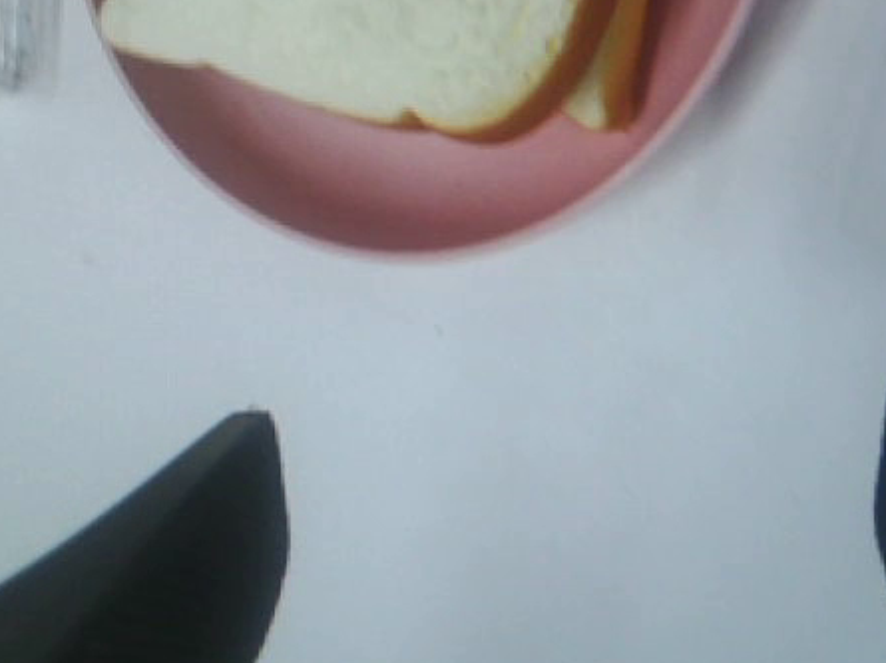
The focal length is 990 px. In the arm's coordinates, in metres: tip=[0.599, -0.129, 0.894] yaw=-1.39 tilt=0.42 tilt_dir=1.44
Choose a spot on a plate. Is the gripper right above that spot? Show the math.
Plate: at (351, 184)
Spot straight below the gripper: (783, 200)
Gap right in the picture ≈ -0.123 m
Gap up in the picture ≈ -0.005 m
Picture right, in the arm's axes = (cos(yaw), sin(yaw)) = (cos(-1.39), sin(-1.39)) = (0.180, -0.984)
Picture up, in the arm's axes = (-sin(yaw), cos(yaw)) = (0.984, 0.180)
Move = gap right × picture right + gap up × picture up = -0.123 × (0.180, -0.984) + (-0.005) × (0.984, 0.180) = (-0.027, 0.120) m
New position = tip + move = (0.599, -0.129) + (-0.027, 0.120) = (0.572, -0.009) m
Distance to move = √((-0.027)² + 0.120²) = 0.123 m
Lined up (within 0.02 m)? 0.123 ≥ 0.02, so no
